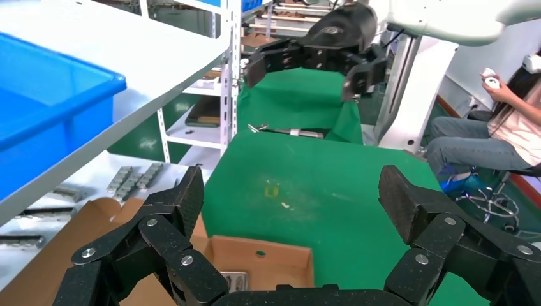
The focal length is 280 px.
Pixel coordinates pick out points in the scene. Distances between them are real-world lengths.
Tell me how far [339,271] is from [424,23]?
0.491m

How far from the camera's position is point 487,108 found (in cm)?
265.1

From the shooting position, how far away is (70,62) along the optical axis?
0.311 meters

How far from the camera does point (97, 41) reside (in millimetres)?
557

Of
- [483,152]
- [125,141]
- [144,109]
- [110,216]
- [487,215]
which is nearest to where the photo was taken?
[144,109]

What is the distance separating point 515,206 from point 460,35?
1911 mm

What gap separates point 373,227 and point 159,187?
57.6 cm

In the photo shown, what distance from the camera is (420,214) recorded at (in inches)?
4.70

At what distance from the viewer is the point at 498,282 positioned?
0.307 ft

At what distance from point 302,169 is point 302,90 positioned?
0.668 m

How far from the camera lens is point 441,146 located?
5.182ft

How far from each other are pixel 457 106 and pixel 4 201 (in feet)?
12.528

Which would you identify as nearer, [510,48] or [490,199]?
[490,199]

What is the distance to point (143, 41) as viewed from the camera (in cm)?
59.9

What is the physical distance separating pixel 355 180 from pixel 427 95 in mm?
1311

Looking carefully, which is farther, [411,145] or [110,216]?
[411,145]

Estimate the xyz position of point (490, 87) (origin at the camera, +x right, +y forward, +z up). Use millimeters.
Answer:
(1149, 1437, 364)

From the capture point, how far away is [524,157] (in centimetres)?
145.0

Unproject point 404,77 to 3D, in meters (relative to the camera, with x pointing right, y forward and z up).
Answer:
(0.818, 1.699, 0.487)

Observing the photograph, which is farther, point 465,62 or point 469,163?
point 465,62

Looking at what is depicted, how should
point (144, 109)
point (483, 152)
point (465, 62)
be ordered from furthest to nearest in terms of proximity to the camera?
point (465, 62), point (483, 152), point (144, 109)

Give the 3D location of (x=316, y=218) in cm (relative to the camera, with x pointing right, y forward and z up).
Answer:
(9.9, 60.7, -13.7)

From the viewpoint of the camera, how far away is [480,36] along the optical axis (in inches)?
19.65
